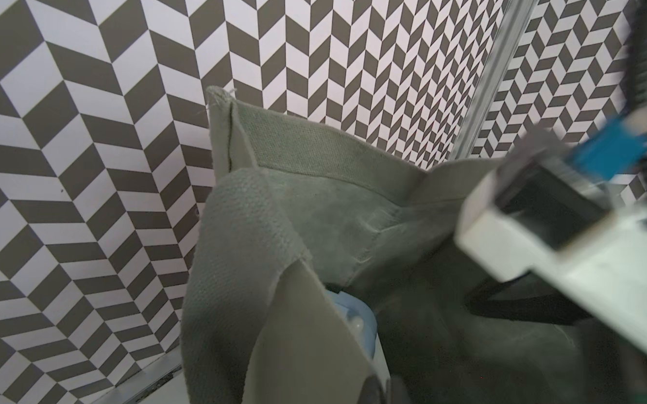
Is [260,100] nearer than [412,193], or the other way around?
[412,193]

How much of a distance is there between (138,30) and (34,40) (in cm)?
4.9

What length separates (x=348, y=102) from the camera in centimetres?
38.0

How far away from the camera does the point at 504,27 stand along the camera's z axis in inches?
20.32

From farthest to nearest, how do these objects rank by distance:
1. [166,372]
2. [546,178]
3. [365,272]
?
[166,372], [365,272], [546,178]

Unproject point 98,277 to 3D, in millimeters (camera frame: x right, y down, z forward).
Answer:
(-184, 59, 295)

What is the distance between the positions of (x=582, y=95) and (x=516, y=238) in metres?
0.556

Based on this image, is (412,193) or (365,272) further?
(365,272)

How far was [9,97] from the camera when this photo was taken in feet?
0.645

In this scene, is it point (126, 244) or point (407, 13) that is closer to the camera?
point (126, 244)

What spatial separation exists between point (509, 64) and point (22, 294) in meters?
0.690

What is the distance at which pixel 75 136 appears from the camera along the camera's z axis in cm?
22.7

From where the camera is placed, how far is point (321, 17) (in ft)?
0.954

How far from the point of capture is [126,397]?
0.377m

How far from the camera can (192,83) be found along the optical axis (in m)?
0.253

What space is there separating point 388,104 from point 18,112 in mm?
356

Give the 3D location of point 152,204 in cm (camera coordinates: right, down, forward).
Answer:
(-13.8, 0.2, 28.8)

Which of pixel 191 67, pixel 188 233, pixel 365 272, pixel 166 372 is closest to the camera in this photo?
pixel 191 67

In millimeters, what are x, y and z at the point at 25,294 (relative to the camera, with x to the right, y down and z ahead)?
(-214, 62, 264)

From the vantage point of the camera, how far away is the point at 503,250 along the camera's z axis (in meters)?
0.109

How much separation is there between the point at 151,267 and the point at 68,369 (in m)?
0.113

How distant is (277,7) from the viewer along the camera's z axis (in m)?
0.261

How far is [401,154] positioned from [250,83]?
0.322 metres
